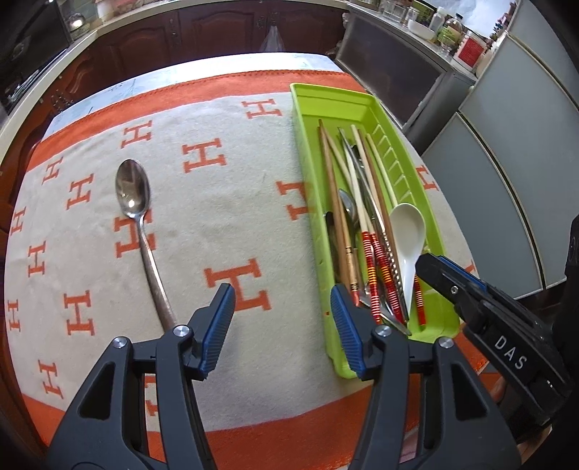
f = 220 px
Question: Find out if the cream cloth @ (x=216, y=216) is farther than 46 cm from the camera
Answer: No

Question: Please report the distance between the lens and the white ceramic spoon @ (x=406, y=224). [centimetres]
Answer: 19.3 cm

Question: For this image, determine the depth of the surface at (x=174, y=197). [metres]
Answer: 0.200 m

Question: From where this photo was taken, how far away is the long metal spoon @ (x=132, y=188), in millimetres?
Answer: 181 mm

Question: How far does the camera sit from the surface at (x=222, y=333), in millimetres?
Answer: 90 mm

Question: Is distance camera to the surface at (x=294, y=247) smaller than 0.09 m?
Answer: No

